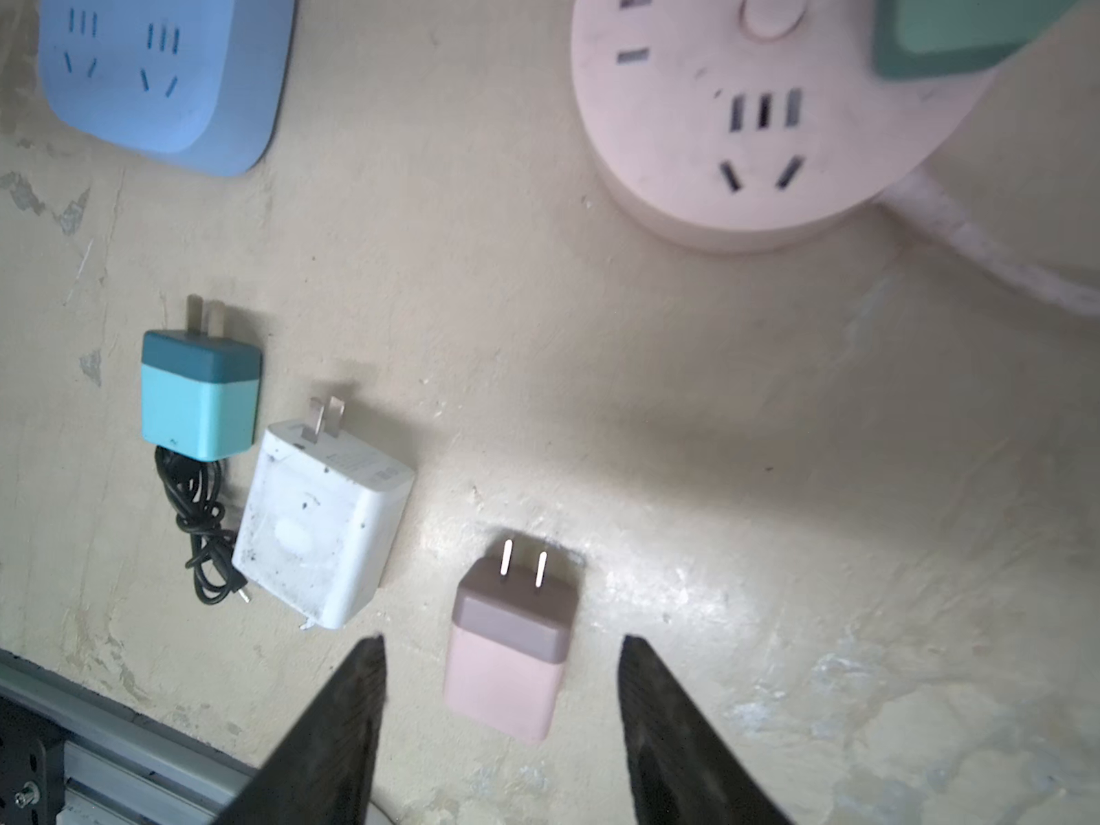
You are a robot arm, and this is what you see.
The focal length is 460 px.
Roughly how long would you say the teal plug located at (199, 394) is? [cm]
7

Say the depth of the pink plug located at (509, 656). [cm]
16

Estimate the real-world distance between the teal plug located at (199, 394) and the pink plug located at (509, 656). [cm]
15

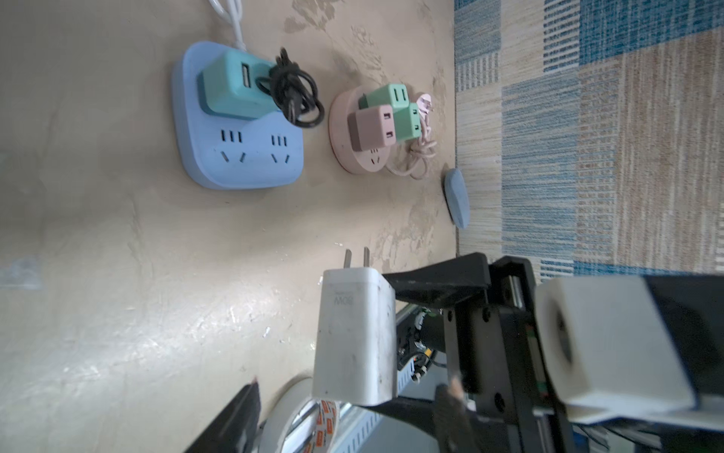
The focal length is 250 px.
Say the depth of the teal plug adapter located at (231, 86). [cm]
16

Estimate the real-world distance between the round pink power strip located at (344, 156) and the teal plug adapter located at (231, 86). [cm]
17

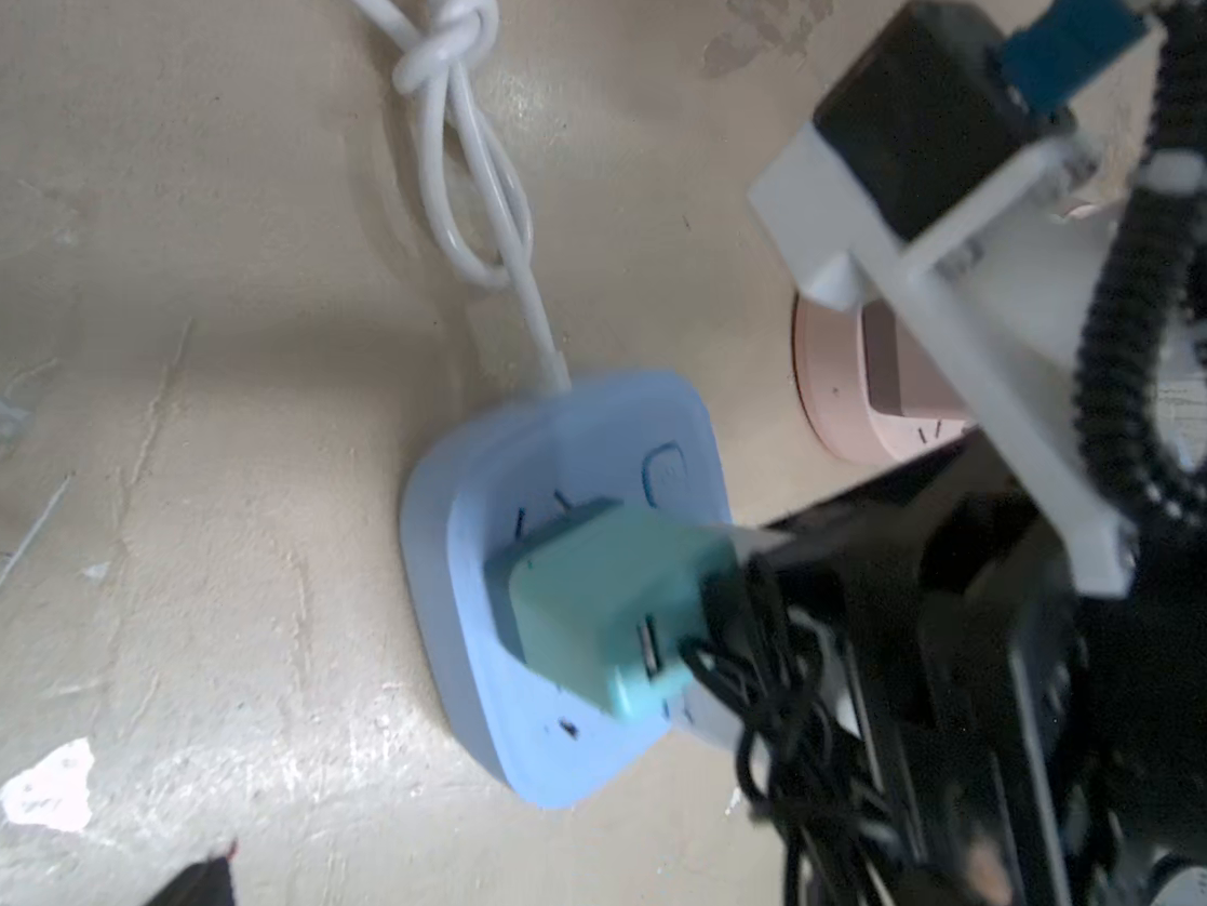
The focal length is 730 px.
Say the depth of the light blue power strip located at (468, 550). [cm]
18

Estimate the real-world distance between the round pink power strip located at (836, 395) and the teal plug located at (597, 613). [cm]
18

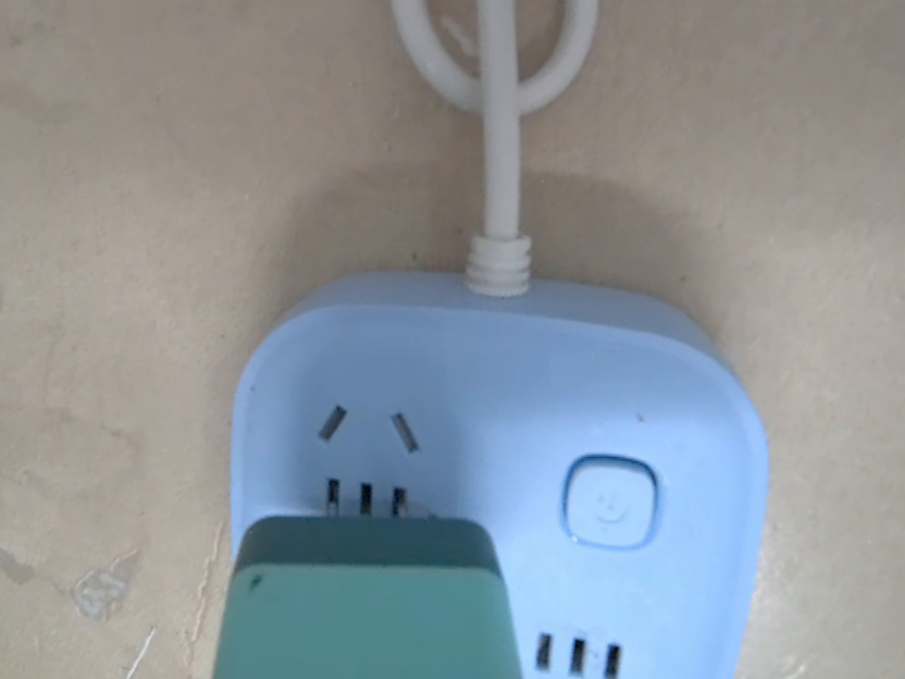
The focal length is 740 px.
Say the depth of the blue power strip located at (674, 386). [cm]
12

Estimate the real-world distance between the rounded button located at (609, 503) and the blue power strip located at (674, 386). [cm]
2

